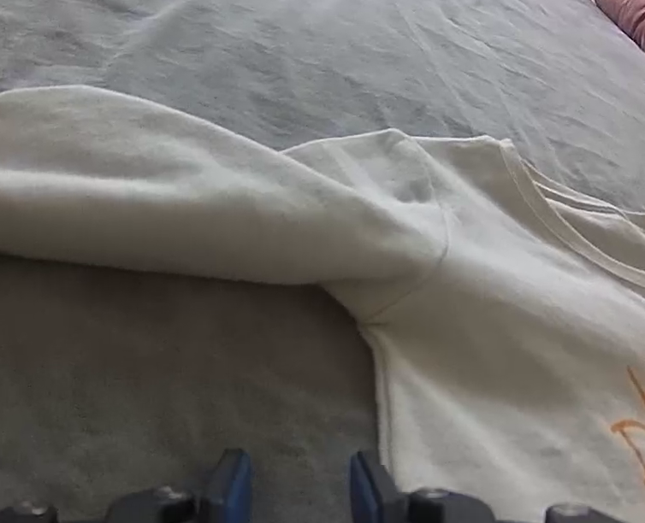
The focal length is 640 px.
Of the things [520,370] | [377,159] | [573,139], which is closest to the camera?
[520,370]

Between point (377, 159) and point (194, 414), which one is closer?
point (194, 414)

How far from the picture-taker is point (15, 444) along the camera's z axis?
0.137m

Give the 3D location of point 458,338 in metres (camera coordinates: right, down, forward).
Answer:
(0.048, 0.027, 0.222)

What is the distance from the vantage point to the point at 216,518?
100 mm

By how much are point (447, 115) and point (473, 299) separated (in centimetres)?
19.1

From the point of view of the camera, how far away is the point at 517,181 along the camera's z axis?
1.105 feet

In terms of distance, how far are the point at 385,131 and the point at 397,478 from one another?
190 millimetres

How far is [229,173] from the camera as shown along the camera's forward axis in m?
0.201

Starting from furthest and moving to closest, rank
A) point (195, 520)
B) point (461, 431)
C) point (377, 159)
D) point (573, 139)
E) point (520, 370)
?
1. point (573, 139)
2. point (377, 159)
3. point (520, 370)
4. point (461, 431)
5. point (195, 520)

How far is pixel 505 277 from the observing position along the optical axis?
0.250 m

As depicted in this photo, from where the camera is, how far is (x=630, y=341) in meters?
0.278

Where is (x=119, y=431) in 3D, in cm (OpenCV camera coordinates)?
(-5.1, 4.3, 15.2)

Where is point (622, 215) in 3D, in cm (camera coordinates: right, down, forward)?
(19.2, -3.2, 38.0)

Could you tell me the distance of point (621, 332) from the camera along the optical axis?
278mm

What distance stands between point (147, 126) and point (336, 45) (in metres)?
0.230

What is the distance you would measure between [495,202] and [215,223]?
0.181 meters

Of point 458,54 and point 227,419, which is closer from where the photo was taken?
point 227,419

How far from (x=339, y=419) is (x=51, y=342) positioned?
0.279ft

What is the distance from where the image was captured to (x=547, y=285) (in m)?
0.270

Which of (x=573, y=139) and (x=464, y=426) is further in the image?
(x=573, y=139)

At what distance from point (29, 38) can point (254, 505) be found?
24.4 cm

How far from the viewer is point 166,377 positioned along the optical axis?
17.0cm
